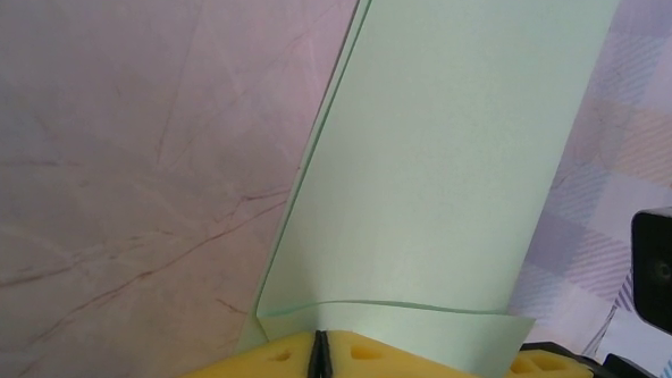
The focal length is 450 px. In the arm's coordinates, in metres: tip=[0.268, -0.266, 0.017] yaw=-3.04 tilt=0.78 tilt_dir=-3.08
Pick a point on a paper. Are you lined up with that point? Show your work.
Paper: pixel (445, 125)
Where the gripper would land if it went straight down: (310, 347)
Offset right in the picture ≈ 0.037 m
Offset up in the picture ≈ 0.040 m
Picture right, in the arm's axes = (cos(yaw), sin(yaw)) = (cos(-3.04), sin(-3.04)) = (-0.995, -0.101)
Picture up, in the arm's axes = (-sin(yaw), cos(yaw)) = (0.101, -0.995)
Move = offset right · picture right + offset up · picture up = 0.037 · (-0.995, -0.101) + 0.040 · (0.101, -0.995) = (-0.033, -0.044) m
Goal = tip + move = (0.268, -0.266) + (-0.033, -0.044) = (0.235, -0.310) m
Distance to move = √((-0.033)² + (-0.044)²) = 0.055 m
Lined up (within 0.02 m)? 0.055 ≥ 0.02, so no
